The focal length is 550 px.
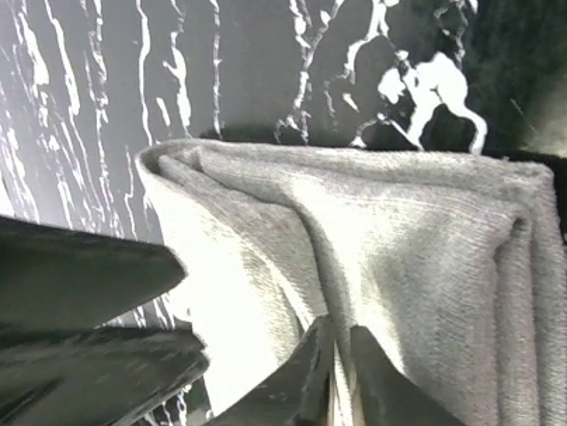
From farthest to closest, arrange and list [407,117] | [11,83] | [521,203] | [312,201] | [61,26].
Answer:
1. [11,83]
2. [61,26]
3. [312,201]
4. [407,117]
5. [521,203]

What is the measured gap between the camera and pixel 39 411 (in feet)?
0.42

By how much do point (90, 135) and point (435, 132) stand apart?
24.9 cm

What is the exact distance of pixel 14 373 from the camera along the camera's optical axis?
0.397 ft

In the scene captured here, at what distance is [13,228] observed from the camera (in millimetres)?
154

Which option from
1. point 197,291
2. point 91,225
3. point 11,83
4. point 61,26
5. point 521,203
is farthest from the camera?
point 11,83

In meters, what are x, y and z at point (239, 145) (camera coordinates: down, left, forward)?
(-0.022, 0.014, 0.186)

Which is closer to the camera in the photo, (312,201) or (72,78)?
(312,201)

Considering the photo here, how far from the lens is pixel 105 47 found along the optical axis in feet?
0.86

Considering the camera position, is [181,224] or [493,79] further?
[181,224]

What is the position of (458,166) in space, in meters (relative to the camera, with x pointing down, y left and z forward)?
(-0.010, -0.037, 0.116)

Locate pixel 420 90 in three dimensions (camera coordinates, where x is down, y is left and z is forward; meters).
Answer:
(-0.027, -0.030, 0.122)

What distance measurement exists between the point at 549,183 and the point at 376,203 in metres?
0.04

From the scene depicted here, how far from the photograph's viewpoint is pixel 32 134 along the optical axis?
0.44 m

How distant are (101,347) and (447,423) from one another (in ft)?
0.28

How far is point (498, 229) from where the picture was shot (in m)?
0.10

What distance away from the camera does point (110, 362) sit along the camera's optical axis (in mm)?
130

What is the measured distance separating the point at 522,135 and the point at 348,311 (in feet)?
0.24

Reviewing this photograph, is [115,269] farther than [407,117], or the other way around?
[115,269]

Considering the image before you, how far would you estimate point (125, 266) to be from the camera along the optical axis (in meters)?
0.16

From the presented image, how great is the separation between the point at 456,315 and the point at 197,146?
0.12 metres

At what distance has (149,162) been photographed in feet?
0.70

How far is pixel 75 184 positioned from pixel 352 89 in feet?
0.98
